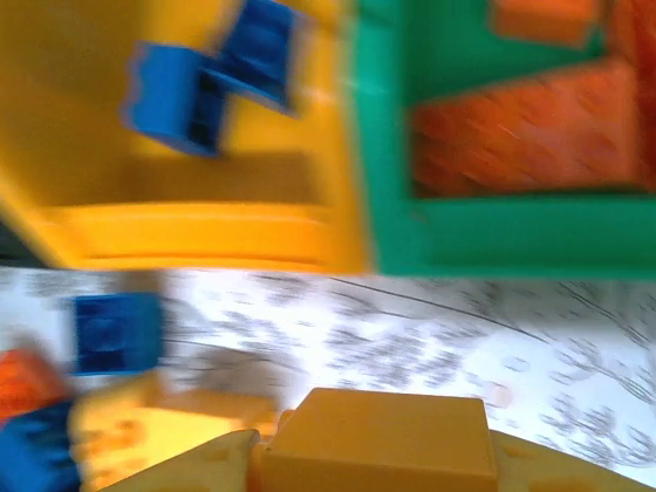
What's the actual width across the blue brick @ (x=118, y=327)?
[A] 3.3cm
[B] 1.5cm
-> [A] 3.3cm
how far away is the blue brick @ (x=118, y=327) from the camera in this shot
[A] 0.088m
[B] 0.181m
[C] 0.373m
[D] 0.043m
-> [B] 0.181m
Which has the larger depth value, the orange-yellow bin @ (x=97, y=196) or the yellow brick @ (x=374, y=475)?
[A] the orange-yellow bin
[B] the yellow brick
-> [A] the orange-yellow bin
